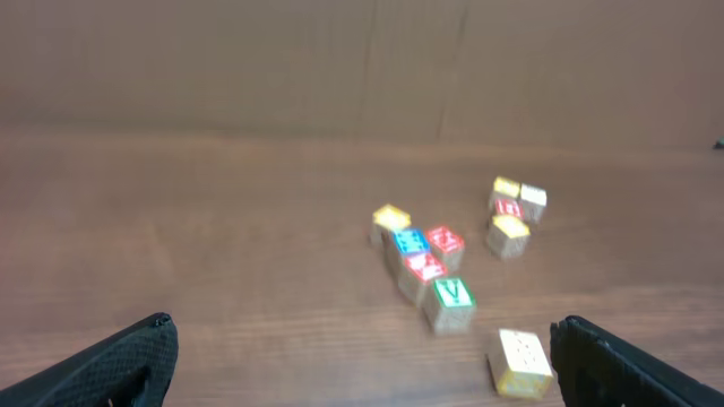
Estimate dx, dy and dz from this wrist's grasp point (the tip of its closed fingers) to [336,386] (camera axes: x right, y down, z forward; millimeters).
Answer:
(-18, 91, 155)

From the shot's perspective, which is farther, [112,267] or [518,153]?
[518,153]

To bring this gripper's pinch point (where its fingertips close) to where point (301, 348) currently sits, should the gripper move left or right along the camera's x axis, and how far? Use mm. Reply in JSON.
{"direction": "left", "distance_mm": 45}

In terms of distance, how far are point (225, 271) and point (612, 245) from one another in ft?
1.428

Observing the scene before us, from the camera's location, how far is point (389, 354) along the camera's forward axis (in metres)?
0.277

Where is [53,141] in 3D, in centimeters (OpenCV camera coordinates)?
(-41.7, -8.5, 48.9)

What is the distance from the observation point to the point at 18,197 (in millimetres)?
381

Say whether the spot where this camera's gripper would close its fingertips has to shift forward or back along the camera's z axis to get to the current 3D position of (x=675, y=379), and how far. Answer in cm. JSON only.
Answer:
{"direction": "back", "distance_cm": 3.2}

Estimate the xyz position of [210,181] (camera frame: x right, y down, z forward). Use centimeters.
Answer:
(-18.8, -2.9, 45.1)

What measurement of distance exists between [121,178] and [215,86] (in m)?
0.192

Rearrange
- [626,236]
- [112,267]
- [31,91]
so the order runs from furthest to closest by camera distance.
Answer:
[31,91] → [626,236] → [112,267]

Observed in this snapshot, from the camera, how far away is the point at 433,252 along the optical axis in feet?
1.142

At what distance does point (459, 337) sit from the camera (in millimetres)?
298

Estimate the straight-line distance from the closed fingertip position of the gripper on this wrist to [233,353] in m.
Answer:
0.205

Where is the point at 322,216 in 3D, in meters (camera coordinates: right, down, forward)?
(-0.046, 0.013, 0.418)

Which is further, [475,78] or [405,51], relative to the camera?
[475,78]

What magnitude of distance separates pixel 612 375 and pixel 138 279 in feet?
1.107

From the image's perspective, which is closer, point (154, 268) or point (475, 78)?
point (154, 268)

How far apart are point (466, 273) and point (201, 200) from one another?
0.299 meters

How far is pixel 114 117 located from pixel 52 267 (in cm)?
31.1

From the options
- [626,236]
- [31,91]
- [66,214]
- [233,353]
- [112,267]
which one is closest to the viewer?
[233,353]

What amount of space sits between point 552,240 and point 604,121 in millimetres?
423

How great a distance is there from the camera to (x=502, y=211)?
413 mm

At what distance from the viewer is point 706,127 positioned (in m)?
0.768

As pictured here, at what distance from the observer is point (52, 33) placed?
1.549 feet

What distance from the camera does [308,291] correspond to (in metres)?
0.321

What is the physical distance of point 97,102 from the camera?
523mm
